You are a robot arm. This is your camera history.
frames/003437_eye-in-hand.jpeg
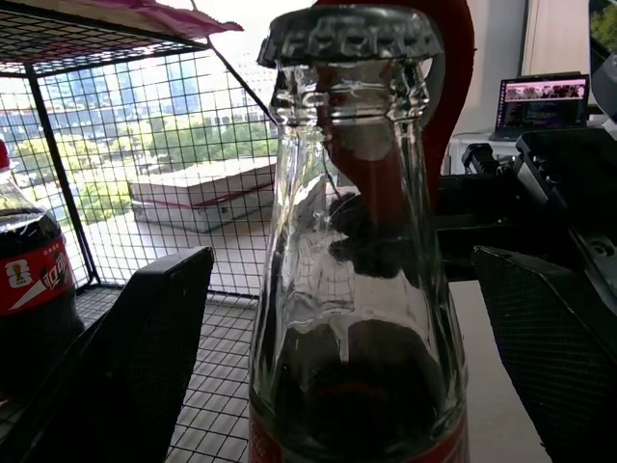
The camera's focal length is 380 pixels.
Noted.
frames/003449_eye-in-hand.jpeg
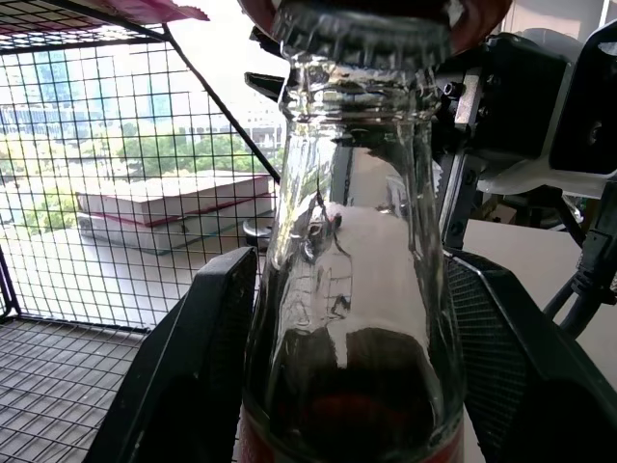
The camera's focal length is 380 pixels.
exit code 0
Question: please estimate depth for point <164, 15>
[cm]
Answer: Around 18 cm.

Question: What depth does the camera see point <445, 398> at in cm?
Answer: Around 7 cm.

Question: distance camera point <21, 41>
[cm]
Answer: Around 22 cm.

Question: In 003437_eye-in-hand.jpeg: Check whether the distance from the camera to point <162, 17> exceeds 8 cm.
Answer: Yep.

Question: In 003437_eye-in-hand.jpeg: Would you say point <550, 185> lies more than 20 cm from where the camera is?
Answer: Nope.

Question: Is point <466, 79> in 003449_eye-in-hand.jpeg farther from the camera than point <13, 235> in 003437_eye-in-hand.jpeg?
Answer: Nope.

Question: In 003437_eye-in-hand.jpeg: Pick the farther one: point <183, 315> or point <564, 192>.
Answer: Point <564, 192>.

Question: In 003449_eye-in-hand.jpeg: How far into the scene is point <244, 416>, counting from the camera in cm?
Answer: Around 7 cm.

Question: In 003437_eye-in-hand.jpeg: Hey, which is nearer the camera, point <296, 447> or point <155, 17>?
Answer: Point <296, 447>.

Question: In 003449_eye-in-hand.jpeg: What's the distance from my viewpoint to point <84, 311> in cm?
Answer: Around 31 cm.

